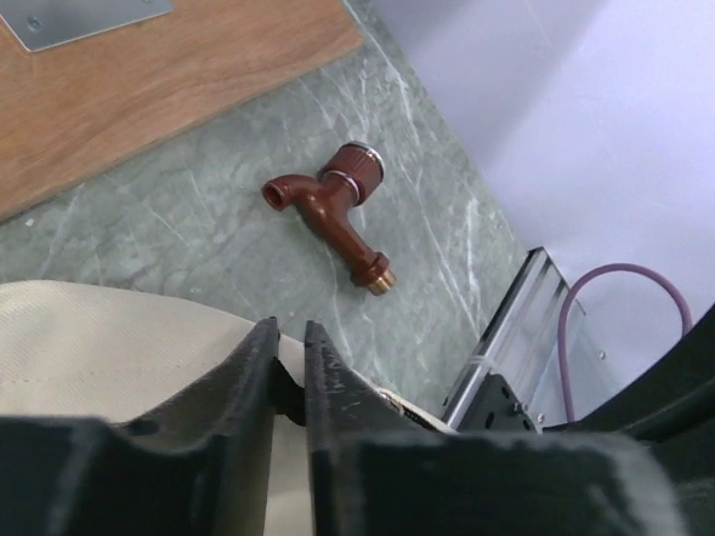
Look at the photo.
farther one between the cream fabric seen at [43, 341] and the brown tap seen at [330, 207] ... The brown tap.
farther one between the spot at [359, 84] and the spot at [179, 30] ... The spot at [359, 84].
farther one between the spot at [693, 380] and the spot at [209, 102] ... The spot at [209, 102].
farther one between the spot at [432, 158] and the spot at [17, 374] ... The spot at [432, 158].
